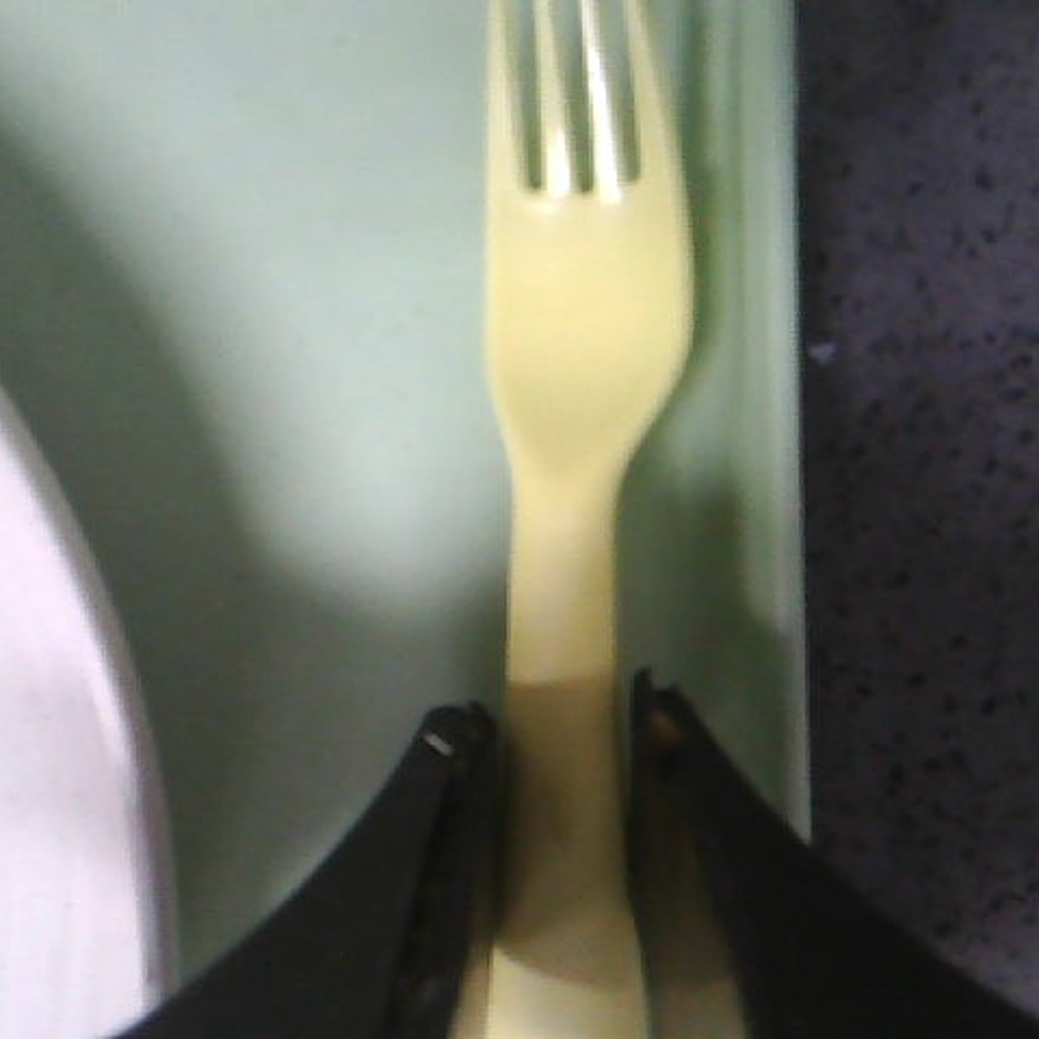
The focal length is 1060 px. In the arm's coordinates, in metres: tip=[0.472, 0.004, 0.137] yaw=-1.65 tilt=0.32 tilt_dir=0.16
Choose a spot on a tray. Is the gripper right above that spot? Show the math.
Tray: at (353, 325)
Spot straight below the gripper: (568, 787)
Gap right in the image ≈ -0.025 m
Gap up in the image ≈ 0.053 m
Image right, in the arm's axes = (cos(yaw), sin(yaw)) = (cos(-1.65), sin(-1.65)) = (-0.079, -0.997)
Image up, in the arm's axes = (-sin(yaw), cos(yaw)) = (0.997, -0.079)
Move = gap right * image right + gap up * image up = -0.025 * (-0.079, -0.997) + 0.053 * (0.997, -0.079) = (0.055, 0.021) m
Target = tip + move = (0.472, 0.004) + (0.055, 0.021) = (0.527, 0.025) m
Length of the move = sqrt(0.055^2 + 0.021^2) = 0.059 m
Lined up (within 0.02 m)? 0.059 >= 0.02, so no
